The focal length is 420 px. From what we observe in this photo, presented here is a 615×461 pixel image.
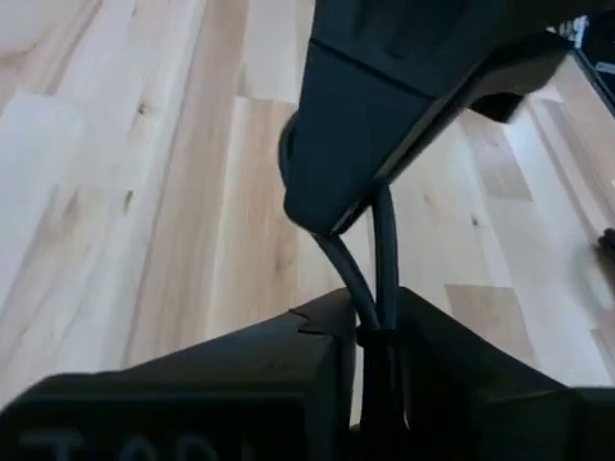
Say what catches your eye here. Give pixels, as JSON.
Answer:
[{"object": "black cable", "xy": [386, 261]}]

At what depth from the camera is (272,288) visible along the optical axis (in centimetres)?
22.1

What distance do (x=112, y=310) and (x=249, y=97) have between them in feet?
0.592

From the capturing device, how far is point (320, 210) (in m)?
0.094

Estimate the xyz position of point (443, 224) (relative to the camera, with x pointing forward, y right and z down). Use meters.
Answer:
(0.269, 0.090, -0.004)

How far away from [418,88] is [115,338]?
174mm

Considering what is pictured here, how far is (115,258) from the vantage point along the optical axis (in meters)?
0.216

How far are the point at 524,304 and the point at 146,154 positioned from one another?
0.815 feet

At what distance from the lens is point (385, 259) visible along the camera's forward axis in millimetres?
94

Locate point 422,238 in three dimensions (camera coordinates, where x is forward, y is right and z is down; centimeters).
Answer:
(25.9, 7.3, 0.5)

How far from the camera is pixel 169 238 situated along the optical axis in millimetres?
228

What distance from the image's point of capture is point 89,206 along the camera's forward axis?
0.230 metres

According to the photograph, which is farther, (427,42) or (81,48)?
(81,48)

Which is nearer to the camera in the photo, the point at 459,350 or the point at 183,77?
the point at 459,350

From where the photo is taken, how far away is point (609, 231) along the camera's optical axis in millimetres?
270

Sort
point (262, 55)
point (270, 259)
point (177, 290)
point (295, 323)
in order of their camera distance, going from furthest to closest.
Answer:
point (262, 55) → point (270, 259) → point (177, 290) → point (295, 323)

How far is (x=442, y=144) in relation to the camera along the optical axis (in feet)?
1.047

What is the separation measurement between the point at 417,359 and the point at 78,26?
35.8 centimetres
